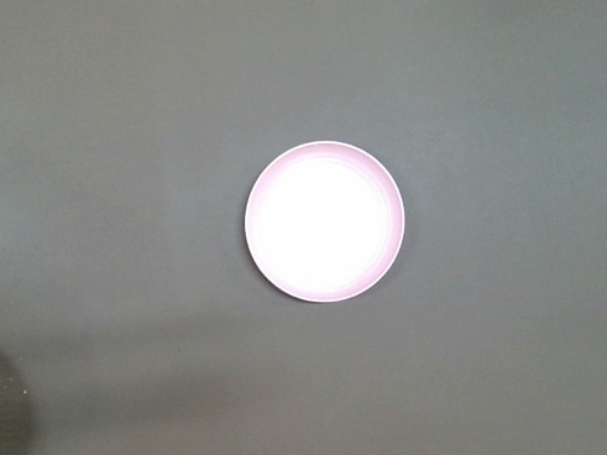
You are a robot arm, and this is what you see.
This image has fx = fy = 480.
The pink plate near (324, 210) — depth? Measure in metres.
Close to 0.600 m.
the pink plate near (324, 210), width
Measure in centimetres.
About 19.5 cm, judging by the image.
